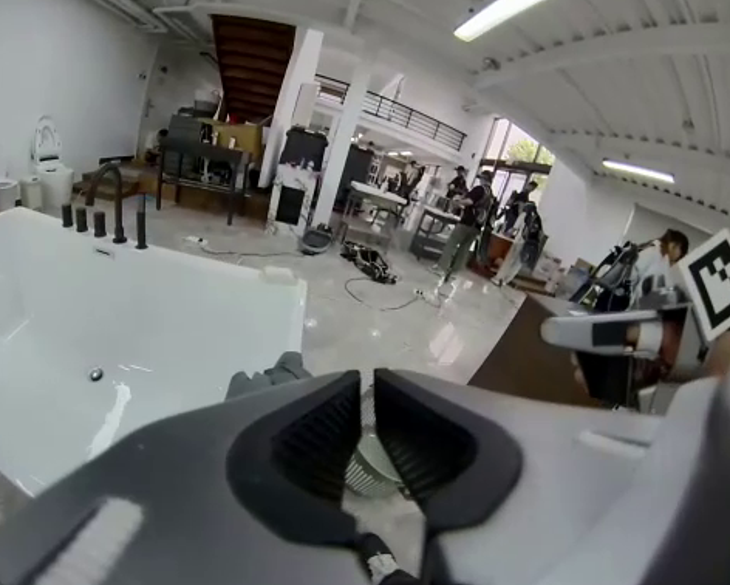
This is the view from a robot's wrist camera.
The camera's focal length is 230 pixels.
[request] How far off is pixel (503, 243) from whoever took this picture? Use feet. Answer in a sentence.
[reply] It's about 11.4 ft away.
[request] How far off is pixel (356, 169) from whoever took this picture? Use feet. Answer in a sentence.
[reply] It's about 9.6 ft away.
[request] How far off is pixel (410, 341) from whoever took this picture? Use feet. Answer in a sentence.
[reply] It's about 5.2 ft away.
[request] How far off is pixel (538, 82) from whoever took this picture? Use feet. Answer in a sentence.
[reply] It's about 5.9 ft away.
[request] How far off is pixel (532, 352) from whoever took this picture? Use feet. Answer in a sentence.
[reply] It's about 2.5 ft away.
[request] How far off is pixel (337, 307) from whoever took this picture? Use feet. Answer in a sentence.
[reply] It's about 5.5 ft away.
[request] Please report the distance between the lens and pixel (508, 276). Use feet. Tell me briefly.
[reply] 11.6 ft or so.
